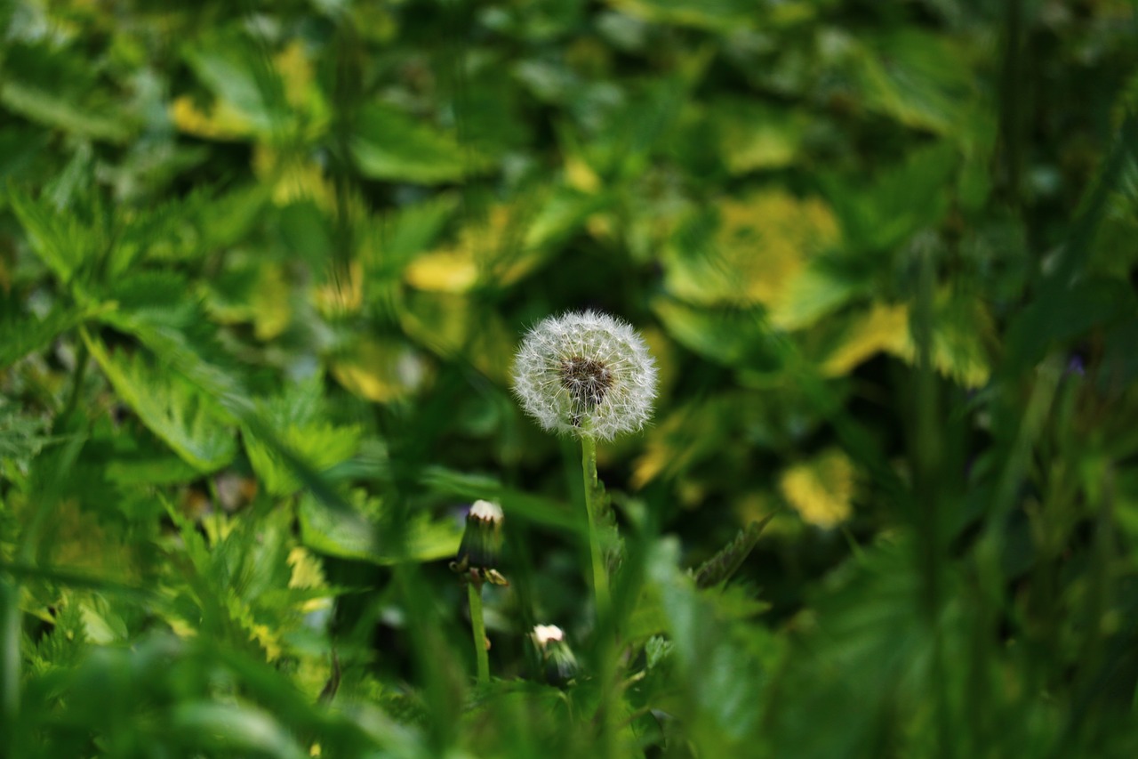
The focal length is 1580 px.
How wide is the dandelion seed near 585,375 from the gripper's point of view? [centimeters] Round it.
5 cm
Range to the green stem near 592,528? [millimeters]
466 mm
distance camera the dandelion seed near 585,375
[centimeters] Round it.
51 cm
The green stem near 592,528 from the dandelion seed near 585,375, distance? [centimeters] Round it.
6 cm
